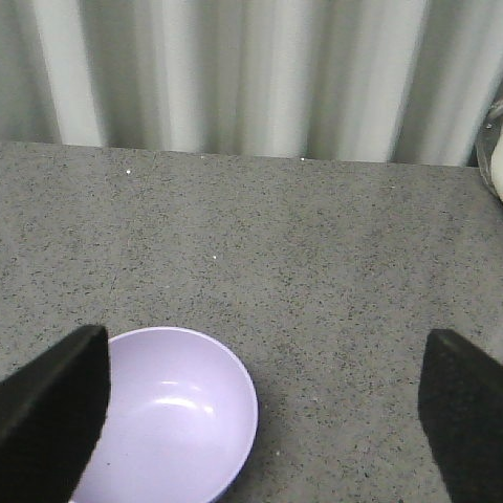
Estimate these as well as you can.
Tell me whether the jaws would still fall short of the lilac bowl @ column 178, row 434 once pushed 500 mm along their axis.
No.
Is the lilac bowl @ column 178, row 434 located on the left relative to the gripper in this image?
Yes.
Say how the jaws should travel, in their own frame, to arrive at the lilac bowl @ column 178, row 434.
62 mm to the left, 195 mm down, 194 mm forward.
